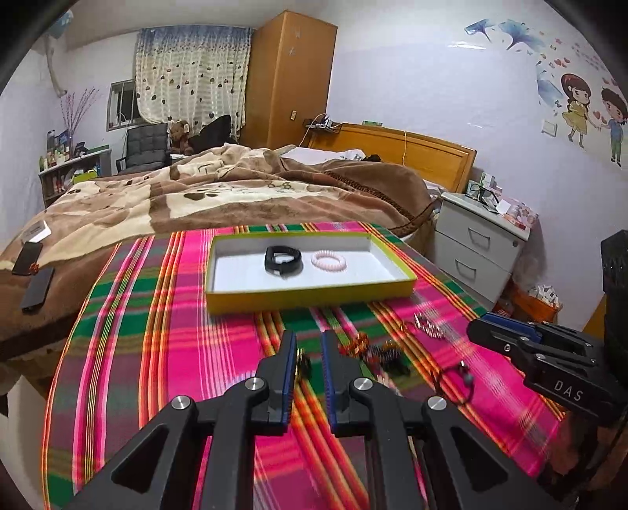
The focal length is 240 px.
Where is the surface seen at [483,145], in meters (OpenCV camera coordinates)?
(0.961, -0.719, 0.944)

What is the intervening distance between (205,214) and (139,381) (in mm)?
585

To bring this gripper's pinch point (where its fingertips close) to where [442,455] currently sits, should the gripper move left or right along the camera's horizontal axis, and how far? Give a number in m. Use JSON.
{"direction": "right", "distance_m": 0.036}

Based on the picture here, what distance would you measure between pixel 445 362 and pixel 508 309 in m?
0.97

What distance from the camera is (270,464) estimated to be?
5.31 inches

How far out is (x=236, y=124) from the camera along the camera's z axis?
2.16 metres

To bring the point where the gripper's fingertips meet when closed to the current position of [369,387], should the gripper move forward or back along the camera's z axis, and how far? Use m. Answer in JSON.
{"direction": "back", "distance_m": 0.055}

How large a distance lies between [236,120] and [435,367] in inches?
109.04

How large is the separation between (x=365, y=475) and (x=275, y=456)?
0.07m

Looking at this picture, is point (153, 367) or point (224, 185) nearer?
point (153, 367)

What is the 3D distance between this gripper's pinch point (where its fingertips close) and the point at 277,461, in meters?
0.11

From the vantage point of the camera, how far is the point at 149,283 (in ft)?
0.94

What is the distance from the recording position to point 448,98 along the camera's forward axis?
996 millimetres

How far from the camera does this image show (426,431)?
59mm

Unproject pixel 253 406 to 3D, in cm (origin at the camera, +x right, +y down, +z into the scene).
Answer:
(-1.9, 4.4, 7.0)

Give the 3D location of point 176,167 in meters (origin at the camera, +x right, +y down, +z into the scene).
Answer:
(-0.725, -0.578, 1.061)

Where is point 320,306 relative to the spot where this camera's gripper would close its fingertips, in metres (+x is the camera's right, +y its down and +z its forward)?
(0.012, 0.004, 0.165)

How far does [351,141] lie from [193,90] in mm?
1764

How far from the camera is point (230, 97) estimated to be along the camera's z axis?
78.03 inches

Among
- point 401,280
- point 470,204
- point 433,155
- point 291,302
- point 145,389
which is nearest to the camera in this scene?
point 145,389

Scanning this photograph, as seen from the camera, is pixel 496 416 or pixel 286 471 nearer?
pixel 286 471

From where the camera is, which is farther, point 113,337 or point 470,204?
point 470,204

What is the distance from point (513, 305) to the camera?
83.5cm

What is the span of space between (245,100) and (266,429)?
111.75 inches

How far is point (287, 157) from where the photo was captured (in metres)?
1.65

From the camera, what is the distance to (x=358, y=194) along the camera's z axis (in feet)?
3.22

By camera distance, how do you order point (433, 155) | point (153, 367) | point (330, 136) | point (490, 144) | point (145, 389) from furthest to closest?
point (330, 136) > point (433, 155) > point (490, 144) > point (153, 367) > point (145, 389)
